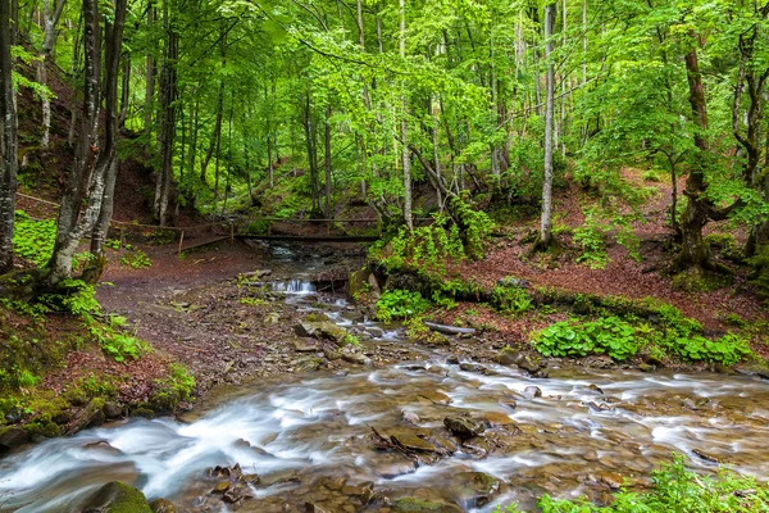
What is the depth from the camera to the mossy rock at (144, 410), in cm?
553.1
